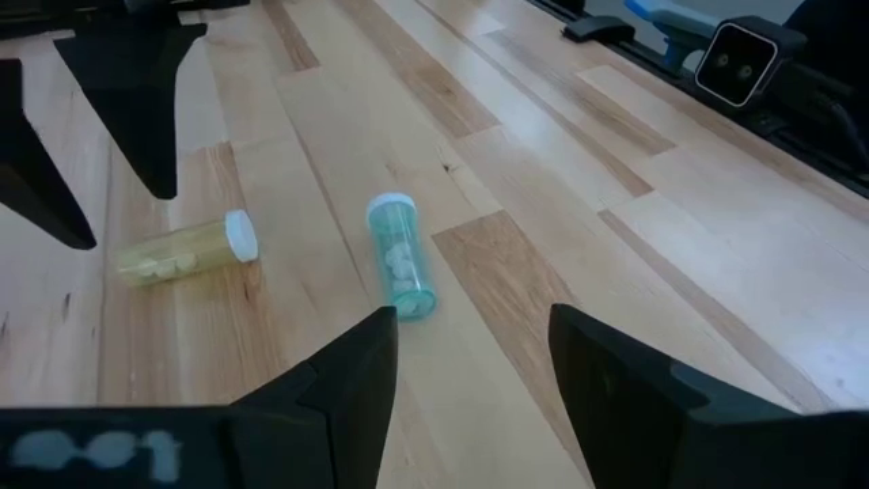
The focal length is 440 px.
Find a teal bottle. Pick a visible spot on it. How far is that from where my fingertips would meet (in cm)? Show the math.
Where the fingertips would meet: pixel (478, 326), depth ≈ 11.0 cm
Teal bottle: pixel (402, 272), depth ≈ 20.7 cm
Ahead = object depth - fingertip depth = 20.7 - 11.0 = 9.7 cm
Right of the fingertips ≈ -2.7 cm
Down from the fingertips ≈ -0.8 cm
Distance = sqrt(ahead^2 + right^2 + down^2) = sqrt(9.7^2 + (-2.7)^2 + (-0.8)^2) = 10.1 cm
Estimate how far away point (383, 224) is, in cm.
22.2
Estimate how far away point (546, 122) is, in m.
0.308
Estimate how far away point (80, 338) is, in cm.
20.3
